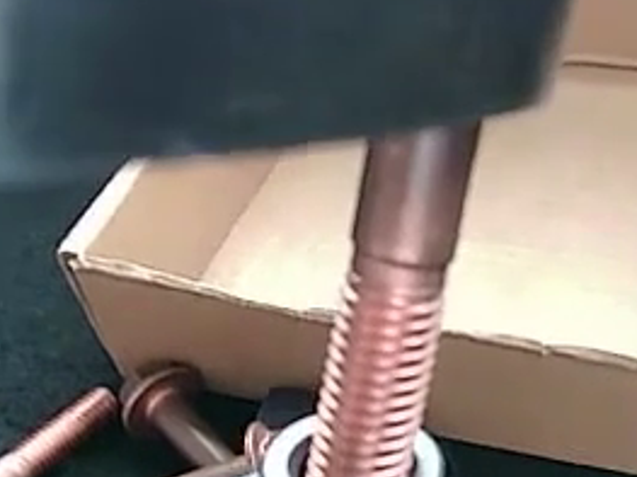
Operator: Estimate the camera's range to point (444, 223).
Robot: Somewhere near 0.101 m.
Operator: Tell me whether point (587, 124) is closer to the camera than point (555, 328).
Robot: no
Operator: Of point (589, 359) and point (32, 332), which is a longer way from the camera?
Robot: Point (32, 332), it's more distant.
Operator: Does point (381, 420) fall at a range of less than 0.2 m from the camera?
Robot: yes
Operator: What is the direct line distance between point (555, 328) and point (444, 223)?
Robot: That's roughly 0.180 m.
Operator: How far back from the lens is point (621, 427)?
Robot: 0.233 m or so.
